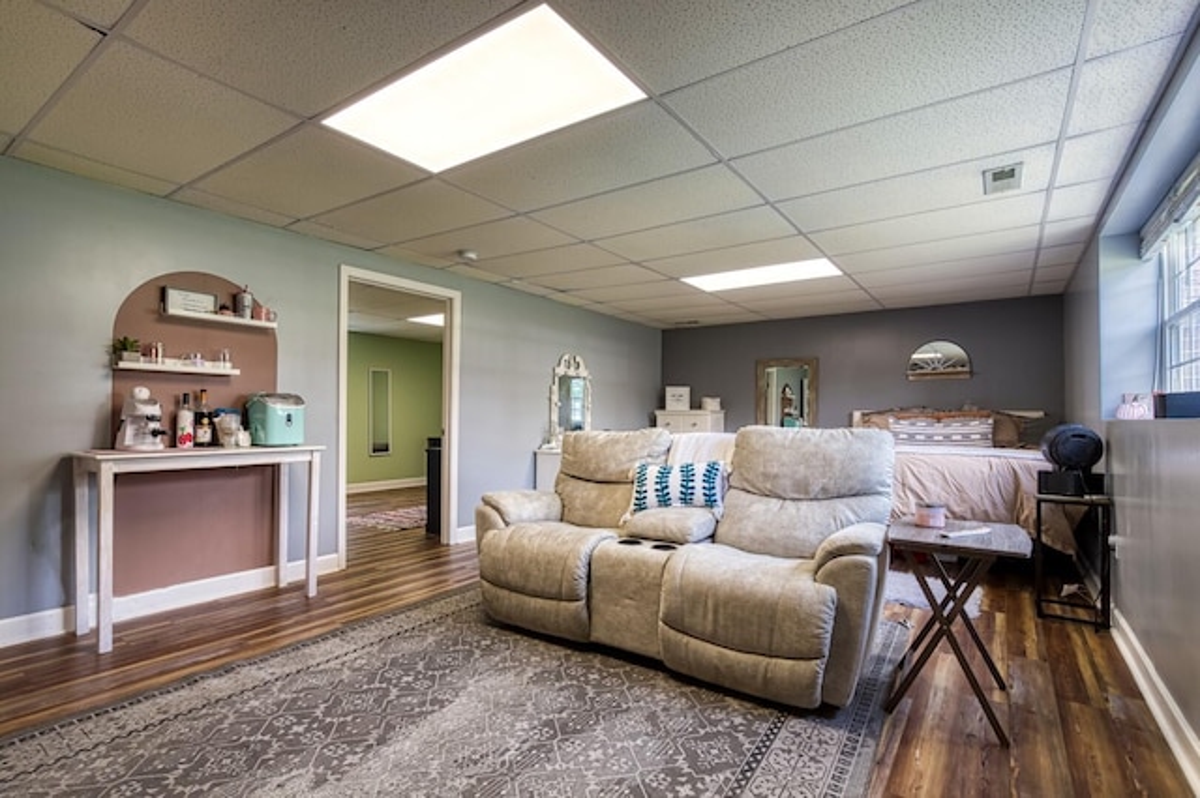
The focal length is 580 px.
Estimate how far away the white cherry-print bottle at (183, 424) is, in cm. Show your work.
Opposite edges: (184, 392), (184, 448)
True span ≈ 31.0 cm
Span in pixels = 448 − 392 = 56 px
Depth = focal length × true span / span in pixels = 580 × 31.0 / 56 = 321.1 cm
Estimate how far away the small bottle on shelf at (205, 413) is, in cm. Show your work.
Opposite edges: (204, 388), (203, 446)
True span ≈ 33.4 cm
Span in pixels = √((204 − 203)² + (446 − 388)²) = 58 px
Depth = focal length × true span / span in pixels = 580 × 33.4 / 58 = 334.0 cm
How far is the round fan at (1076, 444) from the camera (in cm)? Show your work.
Opposite edges: (1042, 447), (1104, 447)
True span ≈ 34.3 cm
Span in pixels = 1104 − 1042 = 62 px
Depth = focal length × true span / span in pixels = 580 × 34.3 / 62 = 320.9 cm
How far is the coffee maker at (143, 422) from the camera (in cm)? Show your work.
Opposite edges: (140, 386), (140, 450)
True span ≈ 33.1 cm
Span in pixels = 450 − 386 = 64 px
Depth = focal length × true span / span in pixels = 580 × 33.1 / 64 = 300.0 cm
